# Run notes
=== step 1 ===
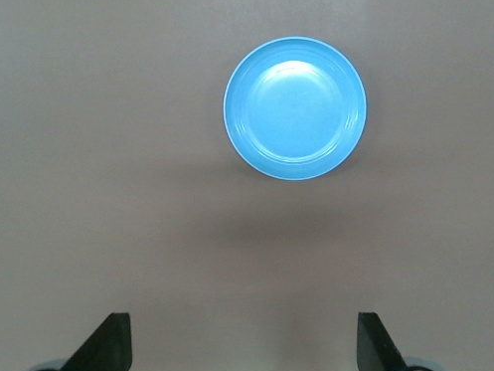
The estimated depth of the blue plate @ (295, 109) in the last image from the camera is 21.4 inches.
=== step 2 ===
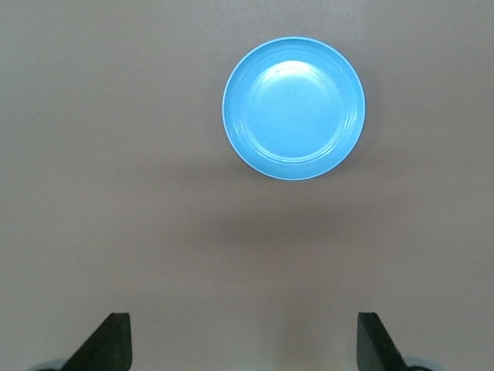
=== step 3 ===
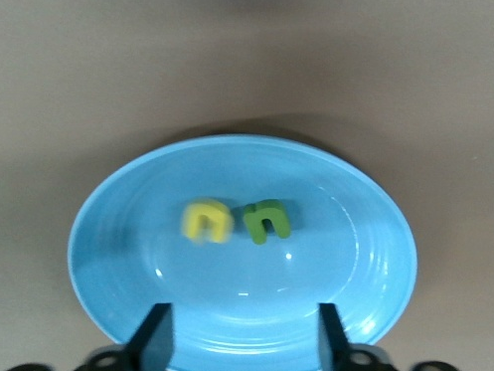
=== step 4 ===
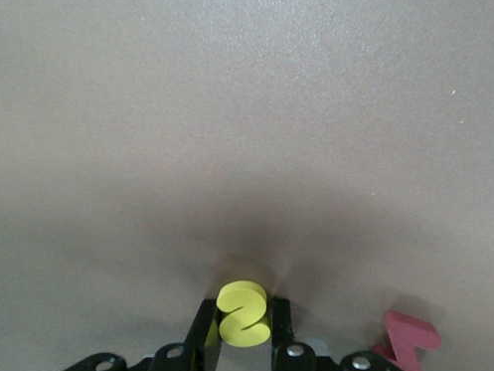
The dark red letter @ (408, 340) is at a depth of 5.9 inches.
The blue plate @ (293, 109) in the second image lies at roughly 21.4 inches from the camera.
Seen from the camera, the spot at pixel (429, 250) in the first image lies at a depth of 23.2 inches.
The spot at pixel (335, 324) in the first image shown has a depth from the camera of 25.2 inches.
